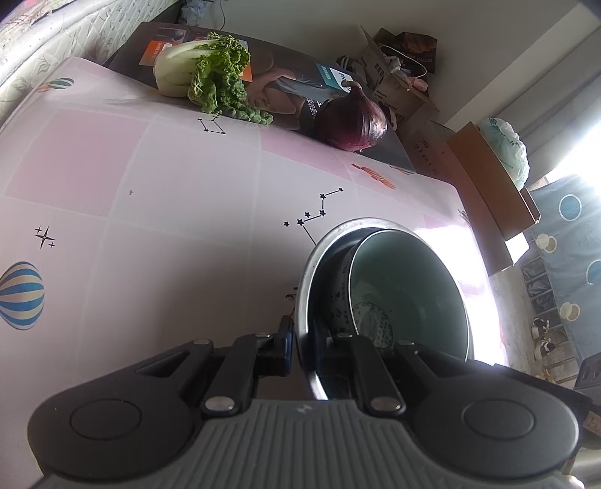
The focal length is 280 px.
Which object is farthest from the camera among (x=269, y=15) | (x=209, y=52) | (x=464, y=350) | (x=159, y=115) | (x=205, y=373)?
(x=269, y=15)

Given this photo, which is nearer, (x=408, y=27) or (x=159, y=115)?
(x=159, y=115)

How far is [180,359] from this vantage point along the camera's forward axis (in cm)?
8.1

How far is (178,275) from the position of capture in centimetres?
16.2

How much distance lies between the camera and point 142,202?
0.168m

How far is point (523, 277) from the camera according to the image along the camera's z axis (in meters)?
1.795

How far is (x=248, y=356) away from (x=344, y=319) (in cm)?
6.5

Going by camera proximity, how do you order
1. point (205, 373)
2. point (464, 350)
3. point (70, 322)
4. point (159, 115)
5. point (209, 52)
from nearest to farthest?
point (205, 373) < point (70, 322) < point (464, 350) < point (159, 115) < point (209, 52)

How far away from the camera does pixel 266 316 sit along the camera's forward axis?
178 millimetres

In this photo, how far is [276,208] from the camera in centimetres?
21.9

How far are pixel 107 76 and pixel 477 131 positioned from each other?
93.5 cm

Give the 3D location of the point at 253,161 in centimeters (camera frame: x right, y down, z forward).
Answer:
(-4.2, -8.2, 23.0)

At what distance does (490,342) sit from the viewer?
0.957 feet

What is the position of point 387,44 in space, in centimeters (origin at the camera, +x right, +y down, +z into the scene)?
(47.2, -118.0, 117.9)

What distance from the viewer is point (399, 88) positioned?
116.3cm

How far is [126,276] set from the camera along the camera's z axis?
0.145 meters

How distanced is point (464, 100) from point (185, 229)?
1416 mm

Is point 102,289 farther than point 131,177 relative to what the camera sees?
No

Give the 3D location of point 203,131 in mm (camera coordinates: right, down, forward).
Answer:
(-88, -109, 219)

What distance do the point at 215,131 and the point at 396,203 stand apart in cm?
21.0

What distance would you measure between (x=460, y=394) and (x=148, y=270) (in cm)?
16.8

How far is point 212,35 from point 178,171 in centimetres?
23.3

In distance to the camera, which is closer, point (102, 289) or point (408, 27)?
point (102, 289)
